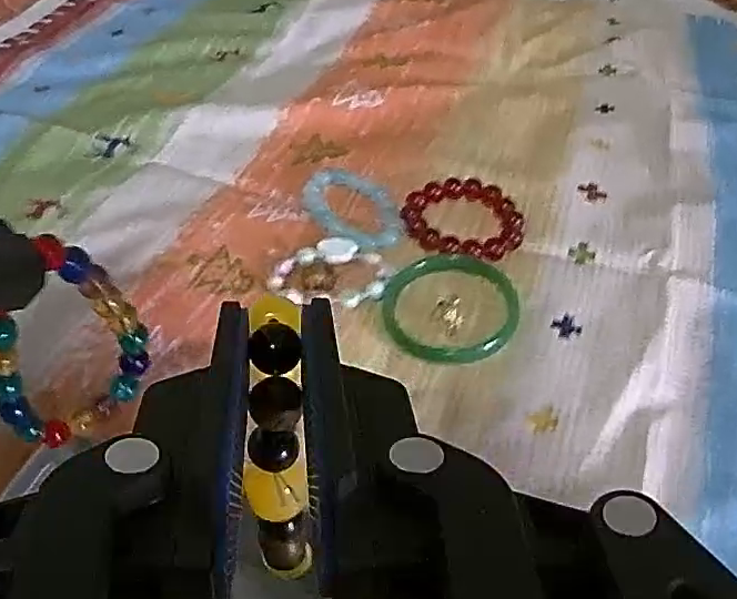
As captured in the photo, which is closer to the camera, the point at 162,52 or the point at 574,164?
the point at 574,164

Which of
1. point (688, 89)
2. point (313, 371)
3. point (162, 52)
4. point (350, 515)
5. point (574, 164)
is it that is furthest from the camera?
point (162, 52)

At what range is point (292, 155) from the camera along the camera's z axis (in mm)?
458

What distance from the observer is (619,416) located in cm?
30.8

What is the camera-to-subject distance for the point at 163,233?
39.9 centimetres

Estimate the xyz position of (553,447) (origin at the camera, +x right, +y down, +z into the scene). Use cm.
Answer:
(8.4, 6.9, 30.0)

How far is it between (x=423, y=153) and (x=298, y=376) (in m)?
0.355

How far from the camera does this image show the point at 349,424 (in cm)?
9.2

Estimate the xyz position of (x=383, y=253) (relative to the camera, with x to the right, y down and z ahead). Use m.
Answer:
(0.009, -0.026, 0.393)

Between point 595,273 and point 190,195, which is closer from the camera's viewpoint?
point 595,273

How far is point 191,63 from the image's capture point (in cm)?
55.5

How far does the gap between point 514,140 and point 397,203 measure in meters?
0.108

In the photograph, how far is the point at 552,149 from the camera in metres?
0.454

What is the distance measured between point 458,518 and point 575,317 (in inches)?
11.54

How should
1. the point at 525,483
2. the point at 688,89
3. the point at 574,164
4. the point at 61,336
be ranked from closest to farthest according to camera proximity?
1. the point at 525,483
2. the point at 61,336
3. the point at 574,164
4. the point at 688,89

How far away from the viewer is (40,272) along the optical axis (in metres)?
0.146

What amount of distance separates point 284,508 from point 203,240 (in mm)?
299

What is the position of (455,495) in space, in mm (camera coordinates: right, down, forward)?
(11, 24, 79)

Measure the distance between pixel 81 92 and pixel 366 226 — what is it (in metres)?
0.295

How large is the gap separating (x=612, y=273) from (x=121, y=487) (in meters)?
0.340

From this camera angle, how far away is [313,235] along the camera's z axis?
40.4 cm

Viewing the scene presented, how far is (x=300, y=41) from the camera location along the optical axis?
0.573 m

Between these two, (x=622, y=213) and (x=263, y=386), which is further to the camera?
(x=622, y=213)
